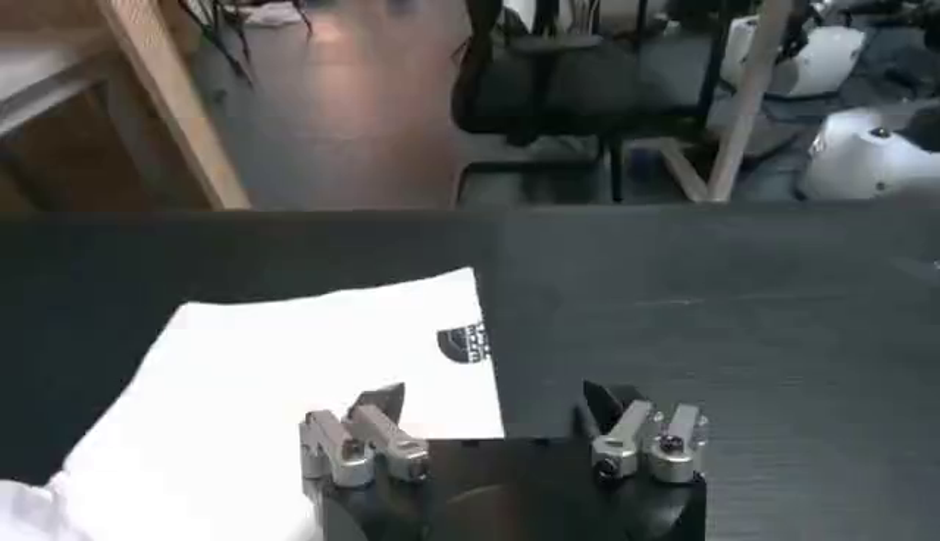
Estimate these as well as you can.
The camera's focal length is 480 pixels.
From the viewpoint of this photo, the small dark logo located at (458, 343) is 26.0 cm away.
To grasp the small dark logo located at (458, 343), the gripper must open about 2.5 cm.
